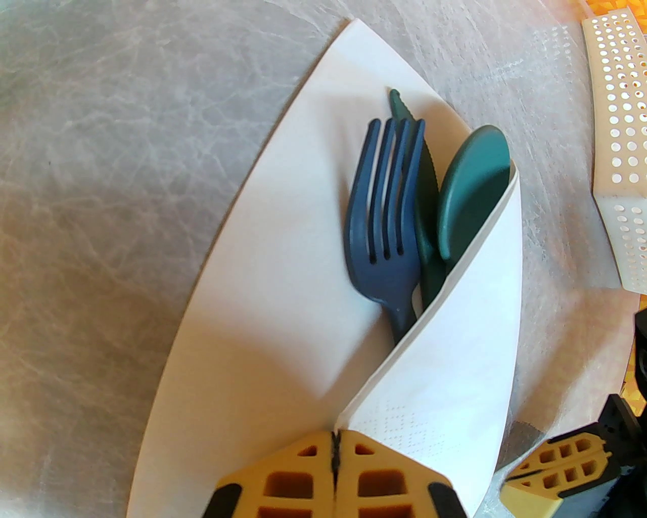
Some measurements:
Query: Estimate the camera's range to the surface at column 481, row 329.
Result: 10.2 centimetres.
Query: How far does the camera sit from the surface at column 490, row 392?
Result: 11.3 centimetres.
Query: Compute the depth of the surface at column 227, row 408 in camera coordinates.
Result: 7.7 centimetres.
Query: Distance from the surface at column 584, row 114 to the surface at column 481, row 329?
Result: 21.5 centimetres.
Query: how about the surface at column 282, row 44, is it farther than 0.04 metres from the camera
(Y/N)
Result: Y.
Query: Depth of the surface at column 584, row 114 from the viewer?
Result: 17.4 centimetres.
